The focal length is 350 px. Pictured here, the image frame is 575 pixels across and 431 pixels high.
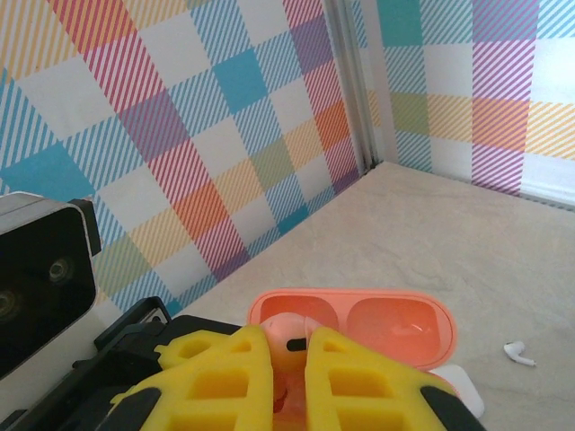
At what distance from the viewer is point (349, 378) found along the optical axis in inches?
2.77

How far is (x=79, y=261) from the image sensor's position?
0.380ft

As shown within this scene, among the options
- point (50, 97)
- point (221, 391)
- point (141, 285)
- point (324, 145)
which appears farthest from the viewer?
point (324, 145)

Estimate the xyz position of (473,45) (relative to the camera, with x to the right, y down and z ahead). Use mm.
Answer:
(296, -266, 543)

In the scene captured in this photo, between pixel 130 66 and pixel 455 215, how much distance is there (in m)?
0.579

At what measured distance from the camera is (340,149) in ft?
2.716

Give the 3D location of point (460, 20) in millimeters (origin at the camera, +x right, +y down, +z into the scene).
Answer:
(272, -302, 537)

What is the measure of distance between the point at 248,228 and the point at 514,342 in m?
0.493

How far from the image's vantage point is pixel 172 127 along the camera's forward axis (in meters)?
0.580

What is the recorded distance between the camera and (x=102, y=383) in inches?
4.89

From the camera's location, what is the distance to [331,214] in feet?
2.399

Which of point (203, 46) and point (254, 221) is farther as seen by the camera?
point (254, 221)

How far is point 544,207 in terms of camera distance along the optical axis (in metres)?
0.569

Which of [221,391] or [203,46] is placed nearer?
[221,391]

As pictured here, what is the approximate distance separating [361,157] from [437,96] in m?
0.254

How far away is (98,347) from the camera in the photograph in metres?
0.147

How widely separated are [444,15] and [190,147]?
1.520 feet

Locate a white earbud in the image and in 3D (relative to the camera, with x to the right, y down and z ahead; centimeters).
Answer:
(518, 351), at (27.3, 15.6, 40.5)
